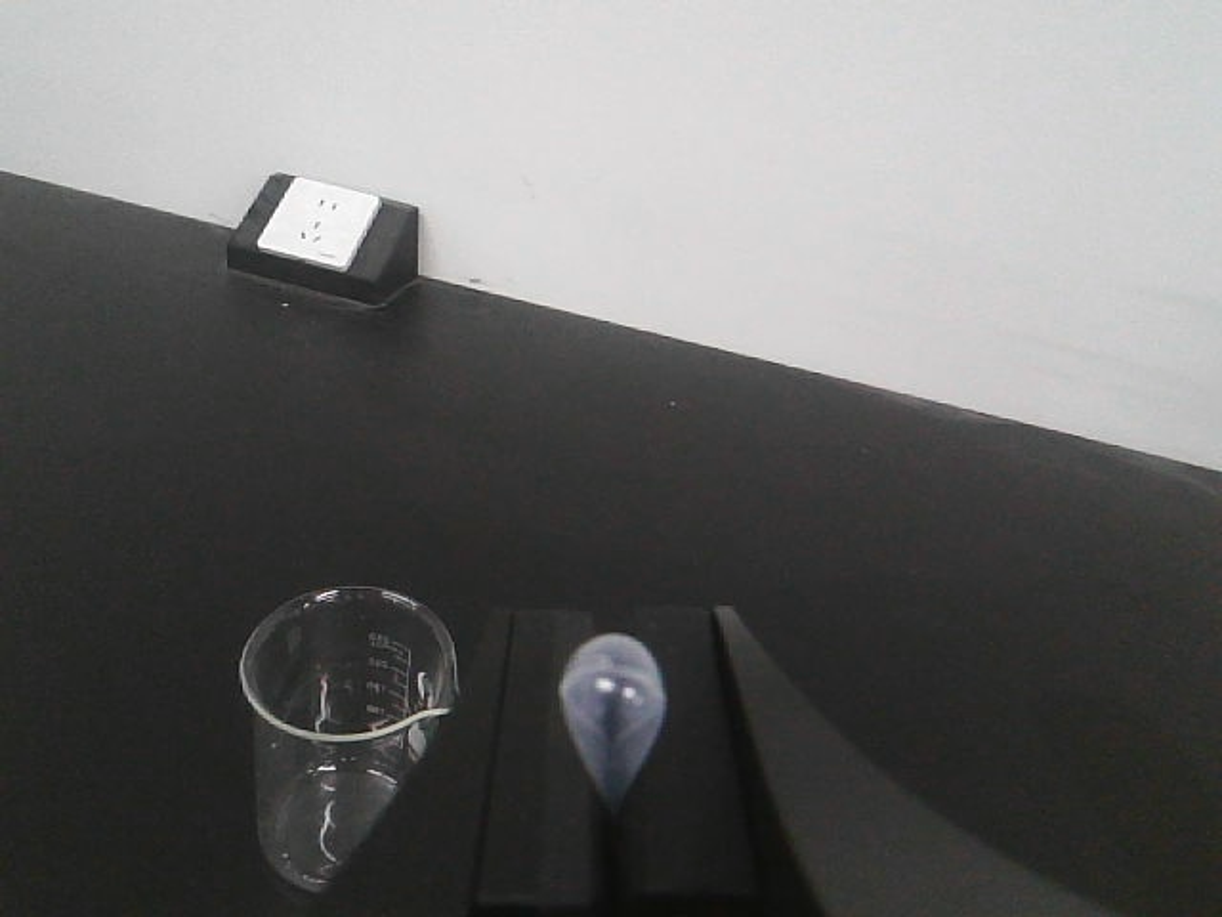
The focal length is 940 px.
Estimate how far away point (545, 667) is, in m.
0.104
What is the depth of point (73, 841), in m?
0.374
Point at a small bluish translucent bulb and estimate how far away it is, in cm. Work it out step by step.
Location: (613, 696)
Edge pixels: (593, 638), (638, 772)
Size in the image = sqrt((638 - 593)^2 + (772 - 638)^2) = 141 px
Actual size: about 1.5 cm
Depth = focal length * actual size / size in the image = 940 * 1.5 / 141 = 10.0 cm
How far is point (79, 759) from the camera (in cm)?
40.5
